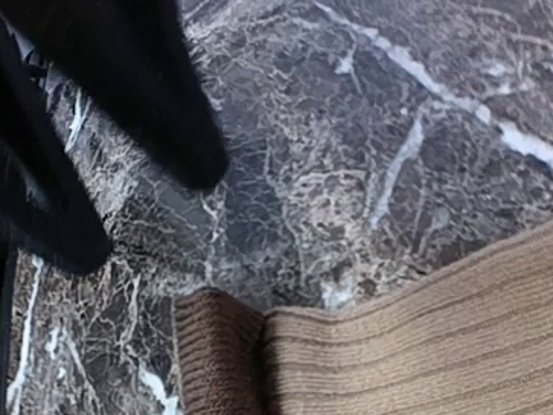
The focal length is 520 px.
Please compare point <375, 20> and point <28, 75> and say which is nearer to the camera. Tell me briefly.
Point <28, 75> is closest.

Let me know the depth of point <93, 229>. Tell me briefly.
The camera is 112 millimeters from point <93, 229>.

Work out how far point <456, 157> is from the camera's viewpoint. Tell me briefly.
About 121 millimeters from the camera.

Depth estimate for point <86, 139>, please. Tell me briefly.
Maybe 254 millimeters.

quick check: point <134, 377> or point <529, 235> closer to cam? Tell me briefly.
Point <529, 235> is closer to the camera.

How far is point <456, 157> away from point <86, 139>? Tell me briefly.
Approximately 194 millimeters.

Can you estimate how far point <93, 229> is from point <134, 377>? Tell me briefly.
I get 54 millimeters.

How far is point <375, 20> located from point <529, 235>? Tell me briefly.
~100 millimeters

